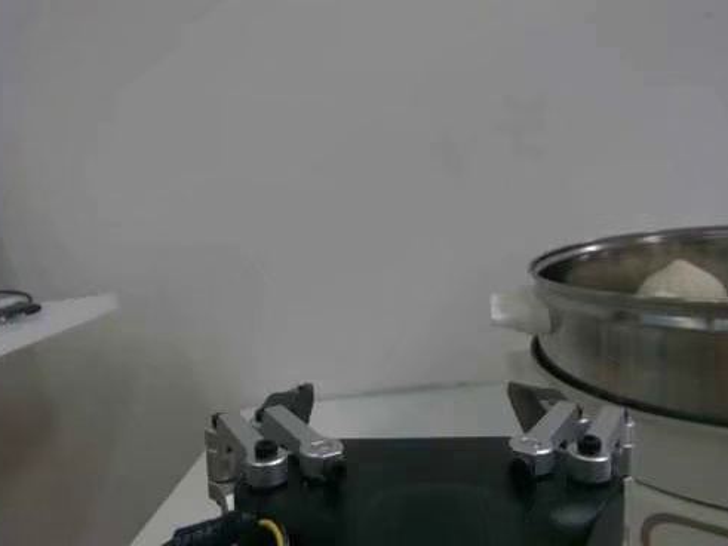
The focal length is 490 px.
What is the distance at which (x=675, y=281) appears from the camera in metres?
0.427

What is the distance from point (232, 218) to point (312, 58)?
0.250m

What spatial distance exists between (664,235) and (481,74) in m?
0.314

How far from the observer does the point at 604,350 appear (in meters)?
0.309

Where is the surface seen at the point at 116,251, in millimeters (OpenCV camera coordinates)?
(-373, -32, 751)

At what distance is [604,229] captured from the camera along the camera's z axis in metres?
0.658

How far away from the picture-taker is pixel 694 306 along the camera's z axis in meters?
0.256

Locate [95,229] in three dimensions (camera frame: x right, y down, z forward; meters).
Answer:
(-0.403, -0.066, 0.749)

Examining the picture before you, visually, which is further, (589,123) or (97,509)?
(97,509)

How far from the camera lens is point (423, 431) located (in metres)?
0.607

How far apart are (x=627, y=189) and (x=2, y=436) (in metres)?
1.052

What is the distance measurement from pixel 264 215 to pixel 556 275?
0.426 m

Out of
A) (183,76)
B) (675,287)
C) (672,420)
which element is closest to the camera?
(672,420)

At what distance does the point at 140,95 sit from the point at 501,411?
0.664m

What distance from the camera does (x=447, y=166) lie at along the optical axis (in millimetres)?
668

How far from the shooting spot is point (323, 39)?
660 mm

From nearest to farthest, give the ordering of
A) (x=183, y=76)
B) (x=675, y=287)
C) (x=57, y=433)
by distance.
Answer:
(x=675, y=287), (x=183, y=76), (x=57, y=433)

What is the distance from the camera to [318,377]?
2.450ft

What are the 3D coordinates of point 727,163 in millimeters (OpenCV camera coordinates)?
(485, -145, 622)

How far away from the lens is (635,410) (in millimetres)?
293

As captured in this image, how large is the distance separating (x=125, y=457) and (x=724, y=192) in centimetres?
98.7

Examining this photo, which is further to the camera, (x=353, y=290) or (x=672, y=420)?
(x=353, y=290)

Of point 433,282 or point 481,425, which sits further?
point 433,282
